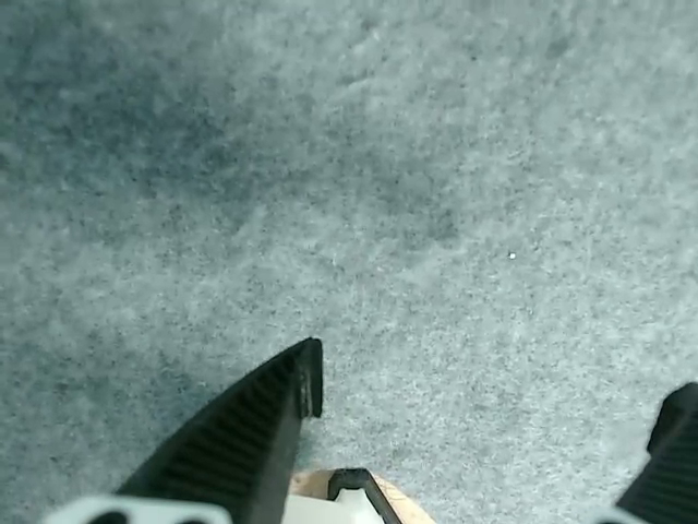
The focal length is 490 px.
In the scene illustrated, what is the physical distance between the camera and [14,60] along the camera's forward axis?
15.5 cm

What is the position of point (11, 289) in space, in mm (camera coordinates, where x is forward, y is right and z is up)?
(178, -126, -10)

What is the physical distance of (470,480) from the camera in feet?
0.675

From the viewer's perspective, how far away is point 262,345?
18.6cm

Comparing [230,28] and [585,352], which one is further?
[585,352]

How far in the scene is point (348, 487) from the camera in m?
0.202

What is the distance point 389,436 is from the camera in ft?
0.653

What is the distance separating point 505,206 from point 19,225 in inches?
6.69

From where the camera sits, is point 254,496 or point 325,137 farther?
point 325,137

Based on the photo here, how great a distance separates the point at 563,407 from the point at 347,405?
0.087m

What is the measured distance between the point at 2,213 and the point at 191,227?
0.211ft

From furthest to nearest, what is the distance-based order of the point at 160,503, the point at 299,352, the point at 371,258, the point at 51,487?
the point at 51,487, the point at 371,258, the point at 299,352, the point at 160,503

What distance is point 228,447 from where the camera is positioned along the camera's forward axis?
3.55 inches

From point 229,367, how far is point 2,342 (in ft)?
0.277

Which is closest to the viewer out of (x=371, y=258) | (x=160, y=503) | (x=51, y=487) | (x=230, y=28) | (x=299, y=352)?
(x=160, y=503)

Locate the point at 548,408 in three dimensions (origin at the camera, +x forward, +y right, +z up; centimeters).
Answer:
(19.8, 7.5, -5.8)

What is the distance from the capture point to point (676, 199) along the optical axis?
0.576ft

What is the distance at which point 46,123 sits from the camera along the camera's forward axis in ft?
0.530

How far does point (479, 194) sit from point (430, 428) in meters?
0.095

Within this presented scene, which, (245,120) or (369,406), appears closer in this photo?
(245,120)

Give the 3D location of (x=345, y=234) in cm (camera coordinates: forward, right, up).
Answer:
(17.5, -0.6, 1.0)

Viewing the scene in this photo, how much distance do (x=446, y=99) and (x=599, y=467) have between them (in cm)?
16.3

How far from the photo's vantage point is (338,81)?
0.159m
